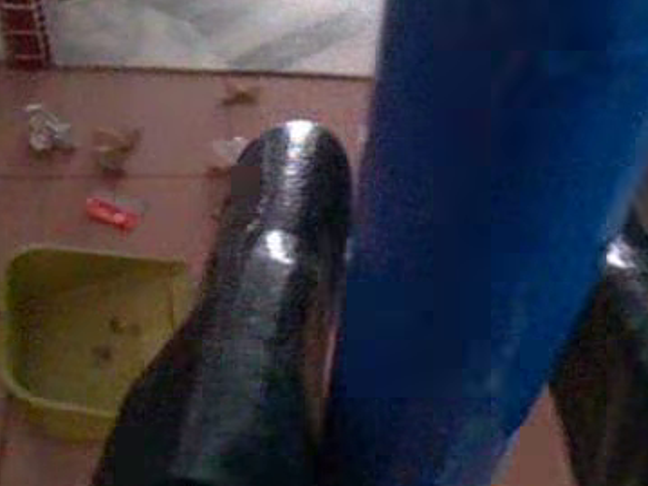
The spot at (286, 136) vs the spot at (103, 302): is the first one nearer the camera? yes
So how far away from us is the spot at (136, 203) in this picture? 1110 millimeters
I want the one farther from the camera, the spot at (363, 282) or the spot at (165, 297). the spot at (165, 297)
